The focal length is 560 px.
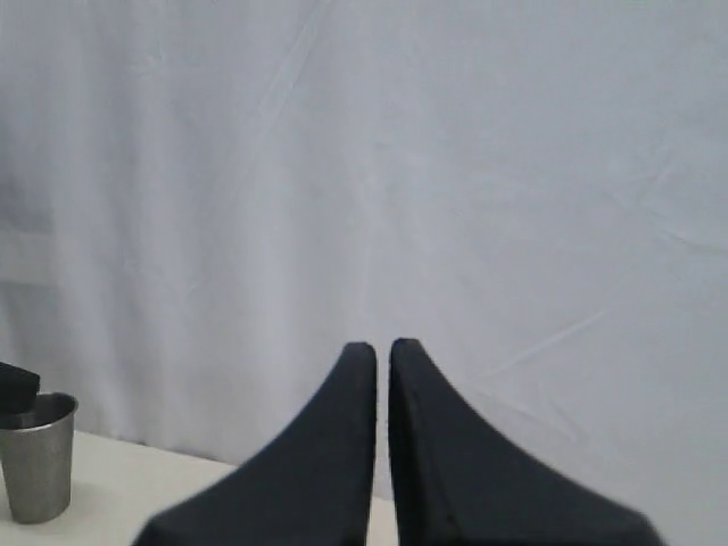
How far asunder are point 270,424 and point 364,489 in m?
0.738

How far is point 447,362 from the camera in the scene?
69.3 cm

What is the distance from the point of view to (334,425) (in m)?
0.081

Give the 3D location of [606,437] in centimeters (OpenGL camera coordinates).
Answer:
(28.5, -21.7, -66.1)

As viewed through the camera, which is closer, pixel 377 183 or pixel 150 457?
pixel 377 183

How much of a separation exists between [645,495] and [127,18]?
0.842m

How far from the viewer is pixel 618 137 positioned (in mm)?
611

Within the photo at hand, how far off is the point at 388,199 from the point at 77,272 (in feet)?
1.509

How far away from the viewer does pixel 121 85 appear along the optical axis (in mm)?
720

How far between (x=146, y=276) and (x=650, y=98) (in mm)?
655

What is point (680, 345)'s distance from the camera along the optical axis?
2.068ft

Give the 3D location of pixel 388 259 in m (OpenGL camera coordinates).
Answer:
(0.031, -0.010, -0.684)

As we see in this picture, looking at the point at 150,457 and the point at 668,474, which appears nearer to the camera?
the point at 668,474

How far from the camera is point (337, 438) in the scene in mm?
77

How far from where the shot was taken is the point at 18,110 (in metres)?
0.769

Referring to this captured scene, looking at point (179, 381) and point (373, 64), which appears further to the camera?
point (179, 381)

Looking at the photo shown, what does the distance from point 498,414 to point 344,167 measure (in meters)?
0.356

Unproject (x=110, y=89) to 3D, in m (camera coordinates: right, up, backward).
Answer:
(-0.322, 0.208, -0.725)

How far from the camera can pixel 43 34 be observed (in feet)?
2.405

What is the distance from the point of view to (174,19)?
68.6 centimetres

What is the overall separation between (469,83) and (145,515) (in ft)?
2.062
